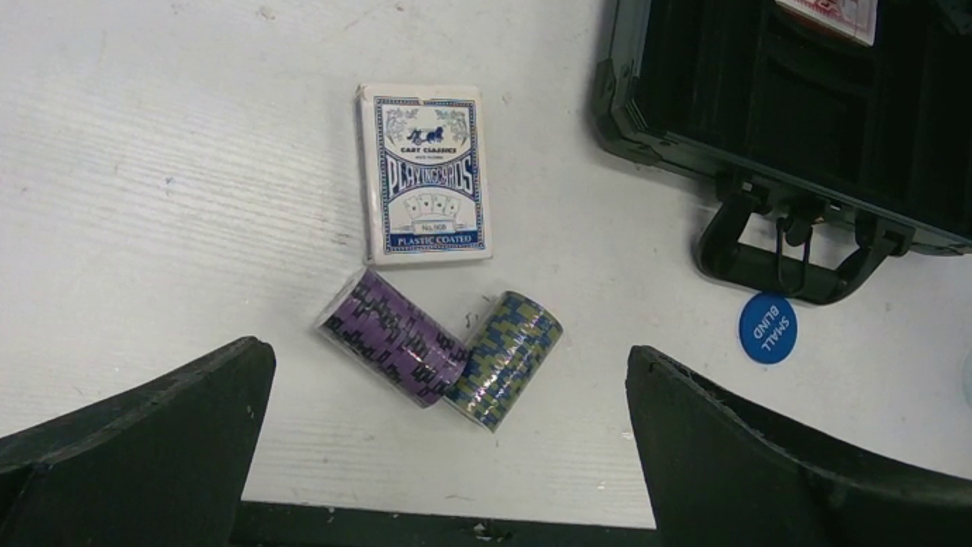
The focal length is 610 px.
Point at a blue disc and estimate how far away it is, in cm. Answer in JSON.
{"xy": [767, 317], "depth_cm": 41.3}
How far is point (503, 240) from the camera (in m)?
0.352
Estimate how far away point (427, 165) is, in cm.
31.8
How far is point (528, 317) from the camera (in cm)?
31.5
